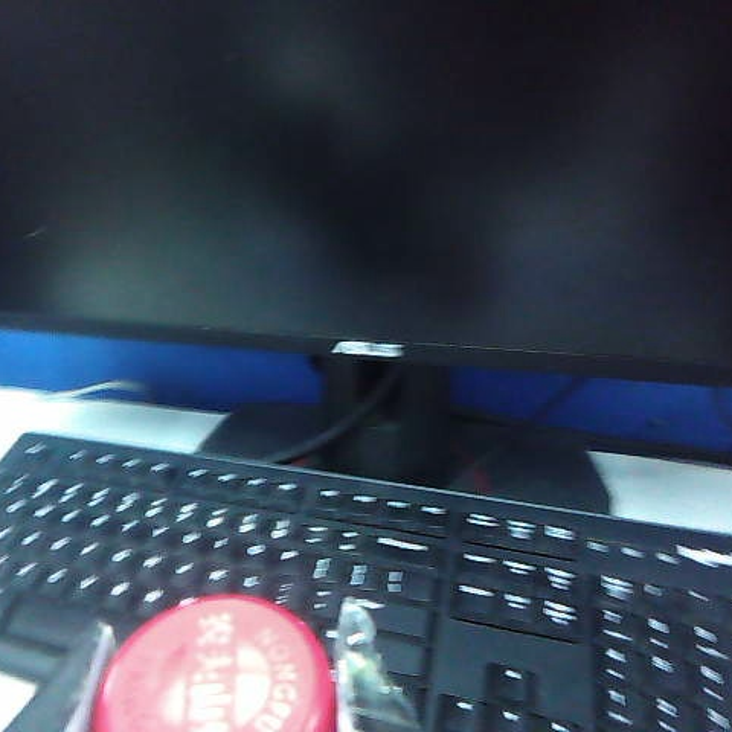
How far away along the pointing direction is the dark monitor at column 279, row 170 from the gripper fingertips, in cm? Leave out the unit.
23.4
